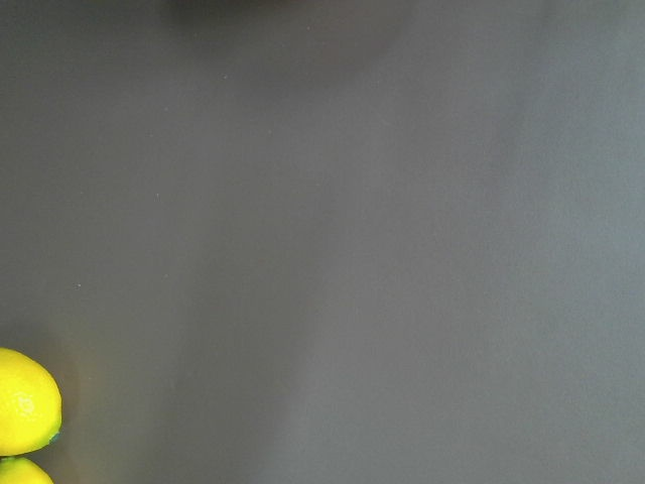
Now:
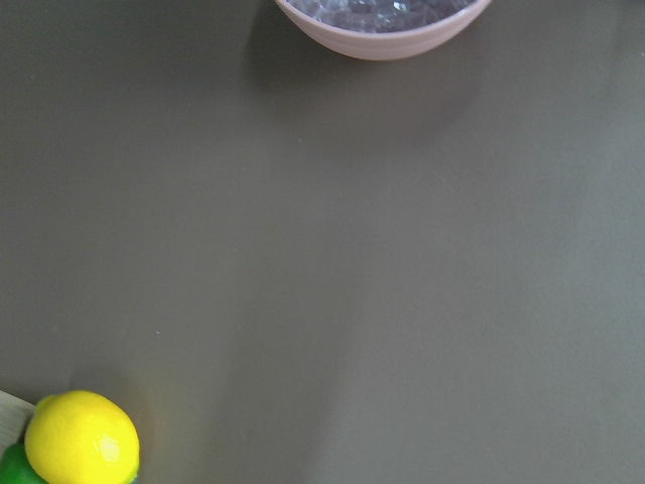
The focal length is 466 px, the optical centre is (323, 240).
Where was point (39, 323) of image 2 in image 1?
out of view
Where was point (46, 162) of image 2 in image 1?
out of view
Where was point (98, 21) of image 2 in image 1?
out of view
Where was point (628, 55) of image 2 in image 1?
out of view
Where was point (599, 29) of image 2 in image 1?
out of view
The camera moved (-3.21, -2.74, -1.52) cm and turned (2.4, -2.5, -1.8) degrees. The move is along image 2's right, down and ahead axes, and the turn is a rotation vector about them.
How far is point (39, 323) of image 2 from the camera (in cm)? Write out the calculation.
Match in image 1: out of view, so can't triangulate
Depth ~ 34.4 cm
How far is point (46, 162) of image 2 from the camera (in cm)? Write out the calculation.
Match in image 1: out of view, so can't triangulate
Depth ~ 35.9 cm
